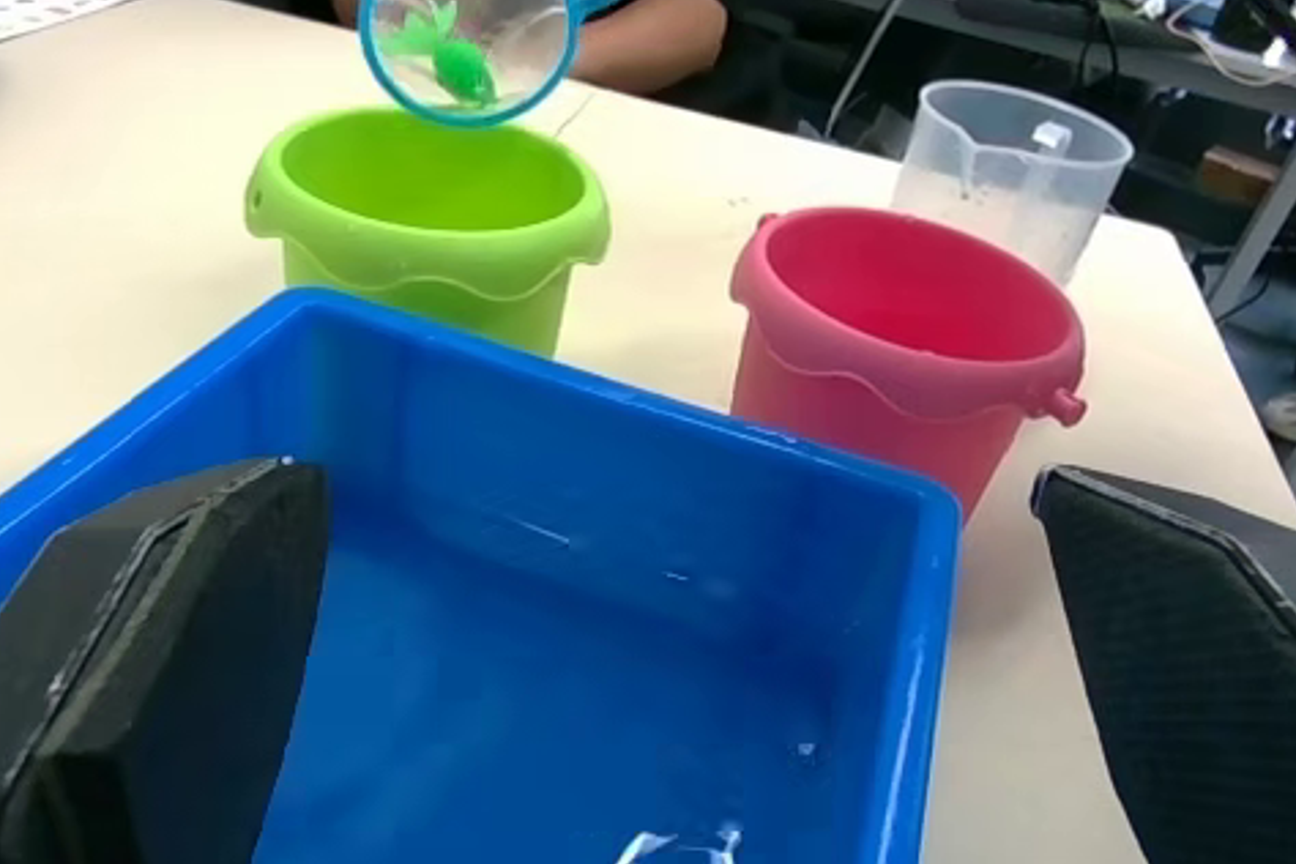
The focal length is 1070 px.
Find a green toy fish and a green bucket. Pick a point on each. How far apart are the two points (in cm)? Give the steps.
Green toy fish: at (427, 39), depth ≈ 33.7 cm
Green bucket: at (362, 233), depth ≈ 30.9 cm
Difference across the image ≈ 6.9 cm
Depth difference = 33.7 - 30.9 = 2.8 cm
Distance = √(difference across the image² + depth difference²) = √(6.9² + 2.8²) = 7.4 cm
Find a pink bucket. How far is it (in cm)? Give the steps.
Pixel: (944, 381)
Edges: (733, 273), (1075, 421)
Size in pixels = √((1075 - 733)² + (421 - 273)²) = 373 px
Physical size ≈ 10.8 cm
Distance = focal length × physical size / size in pixels = 1070 × 10.8 / 373 = 31.0 cm
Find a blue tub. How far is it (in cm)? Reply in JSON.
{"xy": [635, 630], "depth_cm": 29.3}
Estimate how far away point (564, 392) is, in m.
0.274
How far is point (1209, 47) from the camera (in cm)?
116.4
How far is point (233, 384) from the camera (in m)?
0.261
